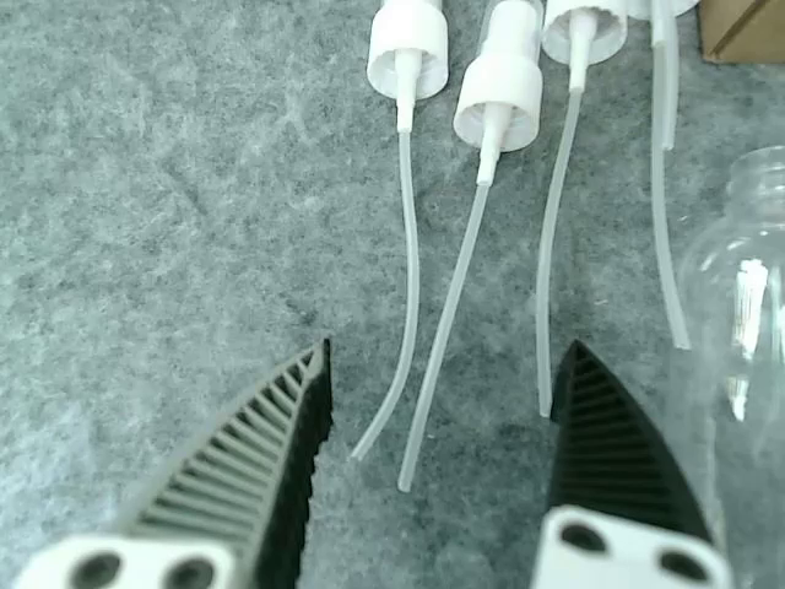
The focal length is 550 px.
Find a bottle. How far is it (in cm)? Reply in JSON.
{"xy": [726, 401], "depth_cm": 13.5}
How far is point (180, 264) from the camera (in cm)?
15.1
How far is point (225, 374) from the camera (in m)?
0.14
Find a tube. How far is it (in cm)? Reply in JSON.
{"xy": [470, 239], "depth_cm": 14.6}
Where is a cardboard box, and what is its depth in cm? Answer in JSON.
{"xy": [742, 31], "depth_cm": 13.8}
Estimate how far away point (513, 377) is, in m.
0.14
